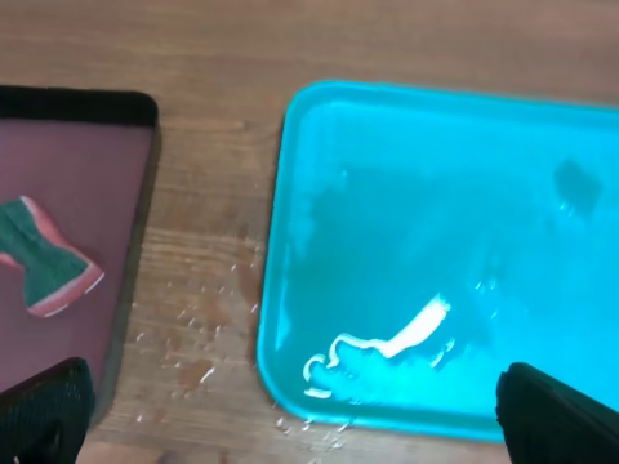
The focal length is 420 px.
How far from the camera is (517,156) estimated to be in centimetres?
39.6

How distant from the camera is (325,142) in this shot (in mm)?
387

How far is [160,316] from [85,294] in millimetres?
59

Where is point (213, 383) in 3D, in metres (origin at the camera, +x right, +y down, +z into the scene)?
(-0.068, 0.108, 0.295)

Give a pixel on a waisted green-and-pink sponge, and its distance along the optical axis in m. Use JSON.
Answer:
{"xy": [31, 253], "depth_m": 0.294}

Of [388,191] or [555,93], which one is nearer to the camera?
[388,191]

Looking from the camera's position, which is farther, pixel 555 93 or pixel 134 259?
pixel 555 93

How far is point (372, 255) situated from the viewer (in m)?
0.343

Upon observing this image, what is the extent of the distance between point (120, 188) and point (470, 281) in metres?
0.299

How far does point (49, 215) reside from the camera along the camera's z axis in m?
0.335

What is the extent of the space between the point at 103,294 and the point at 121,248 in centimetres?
3.9

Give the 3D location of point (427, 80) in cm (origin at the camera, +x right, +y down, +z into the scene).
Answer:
(12.1, -15.6, 43.4)

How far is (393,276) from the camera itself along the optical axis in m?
0.337

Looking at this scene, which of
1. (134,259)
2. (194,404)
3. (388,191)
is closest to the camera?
(194,404)

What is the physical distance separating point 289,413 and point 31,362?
0.185 metres

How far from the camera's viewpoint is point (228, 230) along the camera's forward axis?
34.7 centimetres

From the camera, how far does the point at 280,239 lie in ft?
1.114

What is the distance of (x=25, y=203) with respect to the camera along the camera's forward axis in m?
0.312
